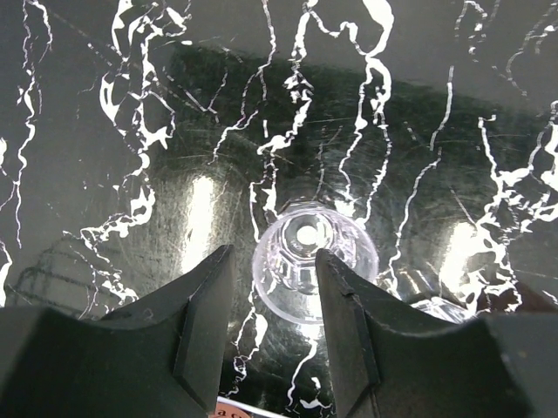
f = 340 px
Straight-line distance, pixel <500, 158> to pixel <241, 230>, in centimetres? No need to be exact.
18 cm
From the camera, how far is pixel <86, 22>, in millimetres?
216 mm
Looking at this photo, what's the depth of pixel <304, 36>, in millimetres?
216 mm
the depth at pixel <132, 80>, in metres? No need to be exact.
0.22 m
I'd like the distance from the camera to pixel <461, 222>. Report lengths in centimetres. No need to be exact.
24 cm
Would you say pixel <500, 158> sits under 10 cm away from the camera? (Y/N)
N
